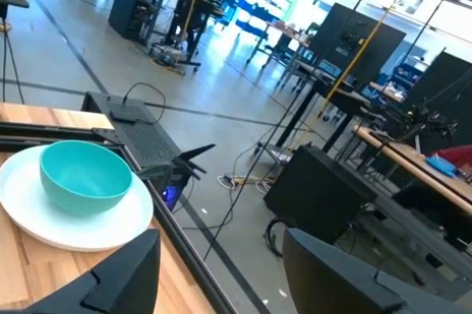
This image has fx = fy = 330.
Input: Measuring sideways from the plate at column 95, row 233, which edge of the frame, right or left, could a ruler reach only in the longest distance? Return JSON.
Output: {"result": "right"}
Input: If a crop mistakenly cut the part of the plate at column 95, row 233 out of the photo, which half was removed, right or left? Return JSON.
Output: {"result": "left"}
